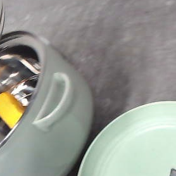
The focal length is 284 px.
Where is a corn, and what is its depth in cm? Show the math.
Position in the image: (8, 109)
Edges: (0, 117), (17, 99)
Span in pixels = sqrt((17 - 0)**2 + (117 - 99)**2) = 25 px
True span ~ 3.8 cm
Distance = focal length * true span / span in pixels = 284 * 3.8 / 25 = 43.2 cm
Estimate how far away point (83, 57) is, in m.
0.536
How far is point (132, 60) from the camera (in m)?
0.461
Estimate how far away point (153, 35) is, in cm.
46.1
